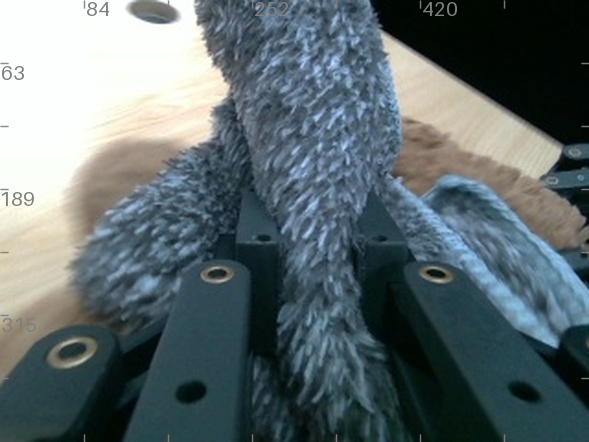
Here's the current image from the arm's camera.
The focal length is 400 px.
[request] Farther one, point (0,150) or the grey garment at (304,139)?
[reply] Of point (0,150) and the grey garment at (304,139), the one farther from the camera is point (0,150).
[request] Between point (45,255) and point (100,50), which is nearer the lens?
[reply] In this photo, of point (100,50) and point (45,255), the one closer to the camera is point (45,255).
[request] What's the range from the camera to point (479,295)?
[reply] The estimated depth of point (479,295) from the camera is 7.2 centimeters.
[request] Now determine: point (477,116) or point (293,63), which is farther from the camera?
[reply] Checking point (477,116) against point (293,63), the farther from the camera turns out to be point (477,116).
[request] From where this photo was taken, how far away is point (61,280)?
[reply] In camera coordinates, point (61,280) has a depth of 19.2 centimeters.
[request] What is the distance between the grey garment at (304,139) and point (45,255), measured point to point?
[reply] The direct distance between the grey garment at (304,139) and point (45,255) works out to 16.9 centimeters.
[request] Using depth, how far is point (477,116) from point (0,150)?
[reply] Point (0,150) lies at a distance from point (477,116) of about 42.3 centimeters.
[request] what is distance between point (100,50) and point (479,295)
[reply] A string stretched from point (100,50) to point (479,295) would measure 34.9 centimeters.
